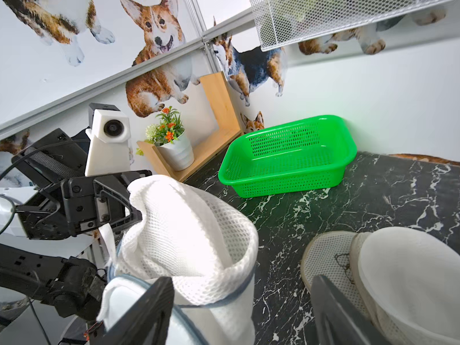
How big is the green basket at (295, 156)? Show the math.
Physical size: about 38.0 cm
Edges: (220, 169), (355, 146)
Size in the image = sqrt((355 - 220)^2 + (169 - 146)^2) = 137 px
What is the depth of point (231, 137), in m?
0.817
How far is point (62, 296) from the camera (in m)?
0.393
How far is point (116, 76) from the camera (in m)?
0.636
